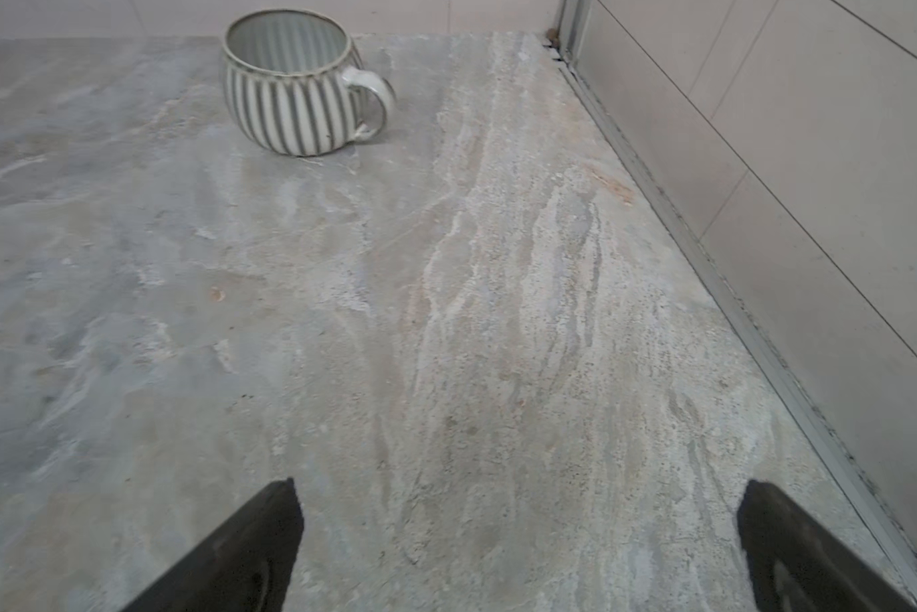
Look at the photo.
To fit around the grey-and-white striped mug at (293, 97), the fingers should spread 11 centimetres.
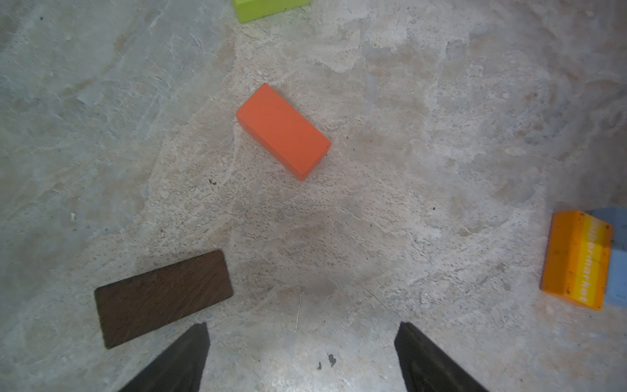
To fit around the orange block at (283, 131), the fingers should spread 3 centimetres.
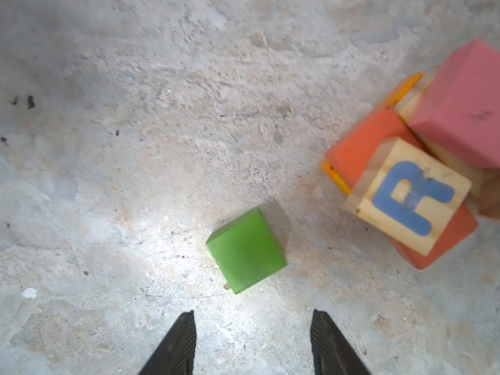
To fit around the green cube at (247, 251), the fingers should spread 3 centimetres.
